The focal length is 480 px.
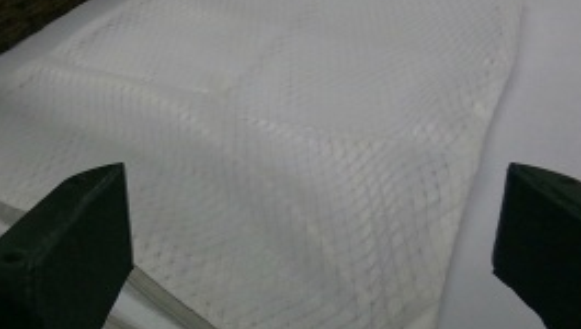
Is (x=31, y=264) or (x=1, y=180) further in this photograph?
(x=1, y=180)

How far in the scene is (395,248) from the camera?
195mm

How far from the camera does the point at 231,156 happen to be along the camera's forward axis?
235 millimetres

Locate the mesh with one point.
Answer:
(301, 115)

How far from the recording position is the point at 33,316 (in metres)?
0.064

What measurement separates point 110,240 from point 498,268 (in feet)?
0.255

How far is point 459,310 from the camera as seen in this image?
0.580ft

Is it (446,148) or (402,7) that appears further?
(402,7)

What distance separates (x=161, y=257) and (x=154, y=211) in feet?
0.087

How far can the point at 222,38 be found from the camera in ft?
1.063

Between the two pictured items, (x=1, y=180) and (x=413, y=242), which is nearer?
(x=413, y=242)

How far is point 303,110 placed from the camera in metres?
0.263

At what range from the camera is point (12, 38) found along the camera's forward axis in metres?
0.329

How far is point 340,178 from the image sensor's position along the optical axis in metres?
0.223

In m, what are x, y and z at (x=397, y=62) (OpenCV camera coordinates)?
(0.065, -0.062, 0.292)

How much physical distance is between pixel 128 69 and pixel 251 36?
0.085 metres

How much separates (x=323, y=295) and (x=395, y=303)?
0.088ft

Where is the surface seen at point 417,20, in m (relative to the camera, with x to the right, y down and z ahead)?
(0.087, -0.099, 0.329)
